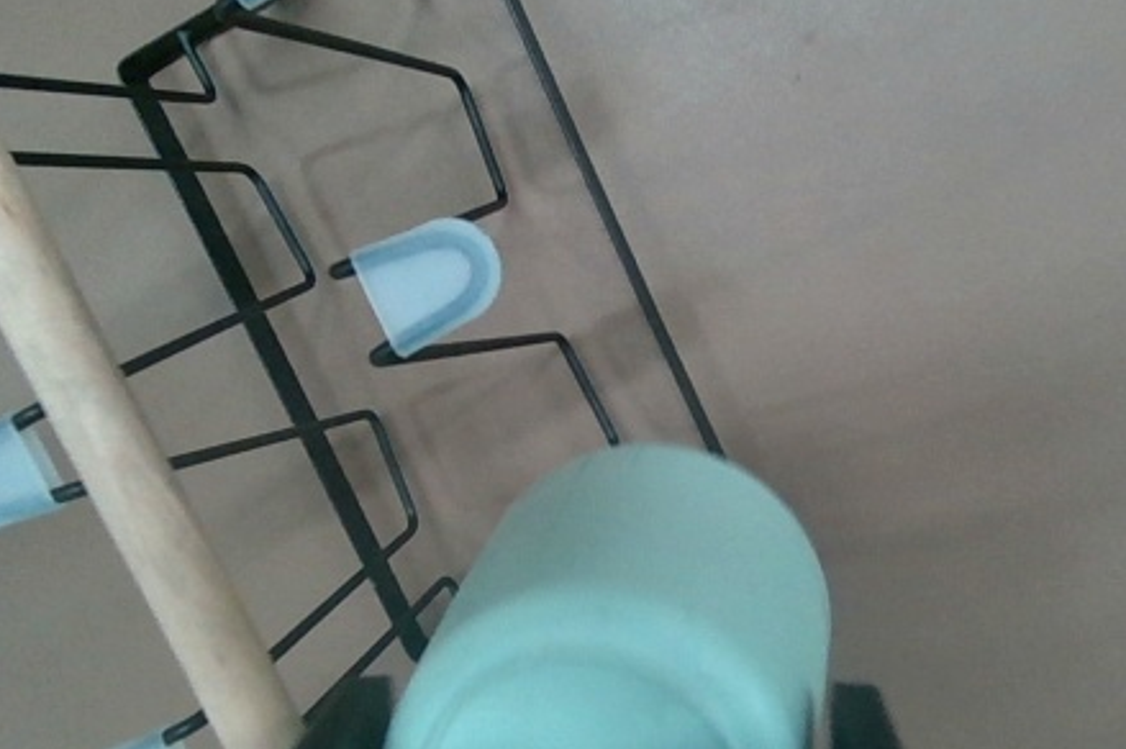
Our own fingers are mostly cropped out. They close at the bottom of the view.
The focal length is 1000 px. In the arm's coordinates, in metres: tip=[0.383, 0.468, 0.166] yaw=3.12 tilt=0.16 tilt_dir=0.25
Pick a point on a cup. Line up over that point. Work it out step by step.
Cup: at (614, 734)
Going straight down, the gripper lands at: (618, 724)
Offset right in the picture ≈ 0.006 m
Offset up in the picture ≈ 0.015 m
Picture right, in the arm's axes = (cos(yaw), sin(yaw)) = (cos(3.12), sin(3.12)) = (-1.000, 0.022)
Picture up, in the arm's axes = (-sin(yaw), cos(yaw)) = (-0.022, -1.000)
Move = offset right * picture right + offset up * picture up = 0.006 * (-1.000, 0.022) + 0.015 * (-0.022, -1.000) = (-0.006, -0.015) m
Target = tip + move = (0.383, 0.468) + (-0.006, -0.015) = (0.377, 0.453) m
Length of the move = sqrt((-0.006)^2 + (-0.015)^2) = 0.016 m
Lined up to begin with (within 0.02 m)? 0.016 < 0.02, so yes
